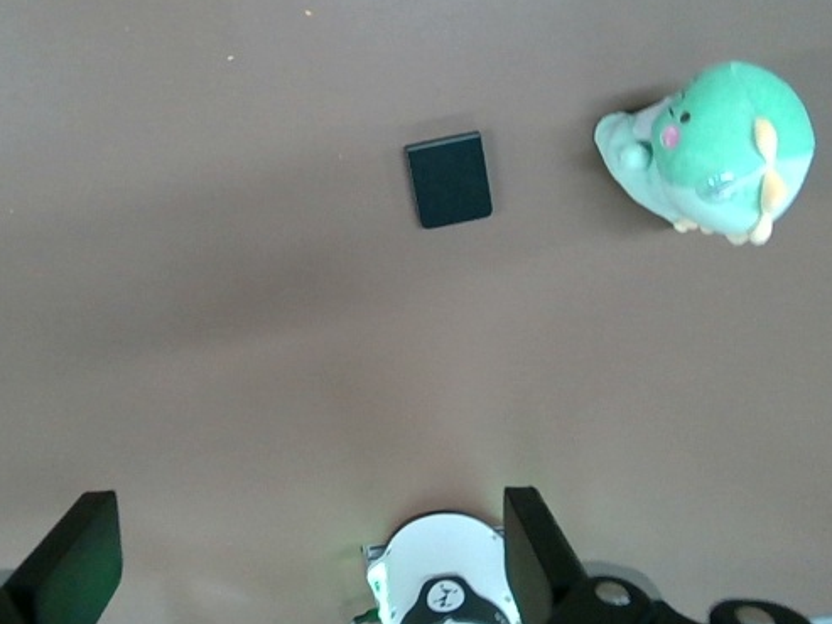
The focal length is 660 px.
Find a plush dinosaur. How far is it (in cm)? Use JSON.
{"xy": [716, 159], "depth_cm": 45.6}
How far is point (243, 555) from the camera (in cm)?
79.4
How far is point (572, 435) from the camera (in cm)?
72.8
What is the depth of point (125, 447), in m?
0.750
